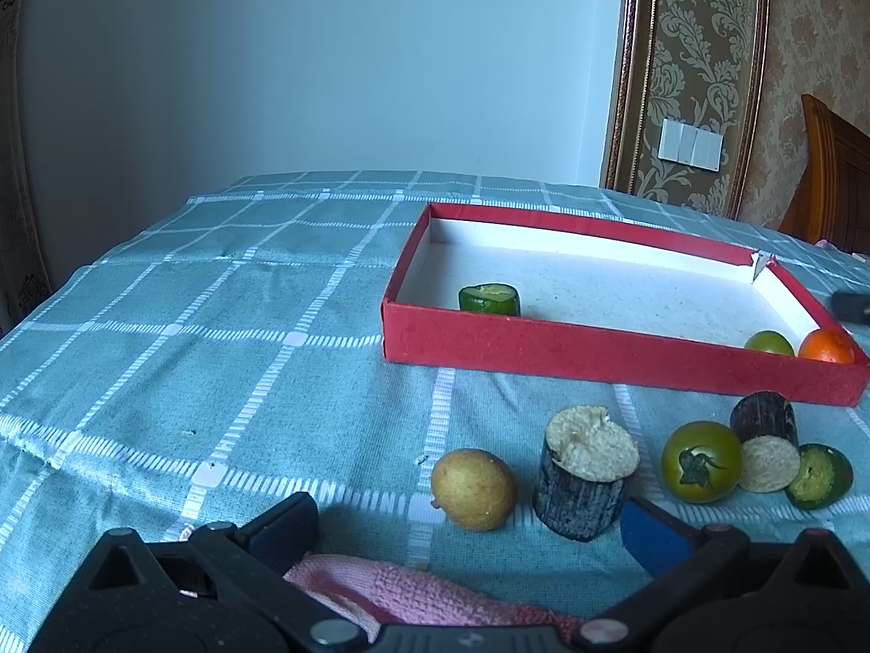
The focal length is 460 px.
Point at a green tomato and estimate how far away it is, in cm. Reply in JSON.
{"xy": [700, 458], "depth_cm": 15.5}
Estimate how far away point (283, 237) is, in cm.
37.0
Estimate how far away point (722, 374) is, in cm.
22.0
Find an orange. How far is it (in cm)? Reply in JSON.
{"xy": [827, 346], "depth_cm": 22.9}
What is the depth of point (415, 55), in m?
0.670
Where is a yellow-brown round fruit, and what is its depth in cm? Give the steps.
Location: (475, 488)
Opposite edges: (431, 490), (516, 490)
Span in pixels = 516 - 431 = 85 px
Physical span ≈ 2.8 cm
Depth = focal length · physical span / span in pixels = 460 · 2.8 / 85 = 15.2 cm
